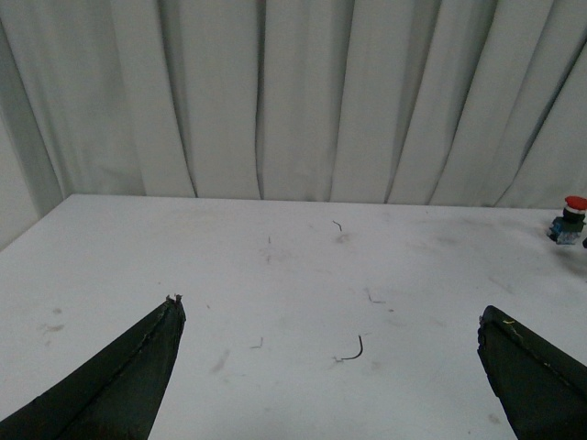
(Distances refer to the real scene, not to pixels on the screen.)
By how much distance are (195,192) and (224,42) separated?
27.8 cm

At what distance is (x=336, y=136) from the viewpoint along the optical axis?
0.618m

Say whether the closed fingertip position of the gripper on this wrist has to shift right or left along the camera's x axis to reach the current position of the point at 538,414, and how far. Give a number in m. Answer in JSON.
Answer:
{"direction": "right", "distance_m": 0.044}

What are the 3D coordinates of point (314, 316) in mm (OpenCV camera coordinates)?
(24, 112, 450)

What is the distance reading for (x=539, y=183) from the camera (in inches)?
26.45

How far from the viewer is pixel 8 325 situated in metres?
0.420

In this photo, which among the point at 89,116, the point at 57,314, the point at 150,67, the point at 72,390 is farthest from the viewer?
the point at 89,116

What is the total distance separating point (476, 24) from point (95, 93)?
59.3 centimetres

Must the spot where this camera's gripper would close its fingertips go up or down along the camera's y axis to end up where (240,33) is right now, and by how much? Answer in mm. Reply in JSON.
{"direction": "up", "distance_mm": 298}

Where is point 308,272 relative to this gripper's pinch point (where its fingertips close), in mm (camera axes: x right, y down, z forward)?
(11, 47, 424)

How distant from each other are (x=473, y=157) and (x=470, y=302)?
0.277 meters

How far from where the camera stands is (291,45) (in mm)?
530

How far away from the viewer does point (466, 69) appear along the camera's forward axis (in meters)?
0.560

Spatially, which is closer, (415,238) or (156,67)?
(156,67)

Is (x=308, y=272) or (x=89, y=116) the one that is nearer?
(x=308, y=272)

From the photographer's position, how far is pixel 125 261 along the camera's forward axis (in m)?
0.534

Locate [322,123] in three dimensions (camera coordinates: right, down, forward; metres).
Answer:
(0.046, -0.168, 0.603)

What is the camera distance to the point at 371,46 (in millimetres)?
527

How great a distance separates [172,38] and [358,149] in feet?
1.102

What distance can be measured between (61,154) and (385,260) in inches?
23.34

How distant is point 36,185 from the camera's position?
0.617 metres

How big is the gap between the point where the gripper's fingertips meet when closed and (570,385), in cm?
5.6

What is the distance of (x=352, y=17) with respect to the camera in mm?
510

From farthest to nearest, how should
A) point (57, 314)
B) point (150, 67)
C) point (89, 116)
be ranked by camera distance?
point (89, 116) > point (150, 67) > point (57, 314)

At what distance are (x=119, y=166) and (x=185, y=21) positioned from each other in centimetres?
29.1

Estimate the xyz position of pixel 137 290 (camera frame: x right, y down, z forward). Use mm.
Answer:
(-208, 86, 482)
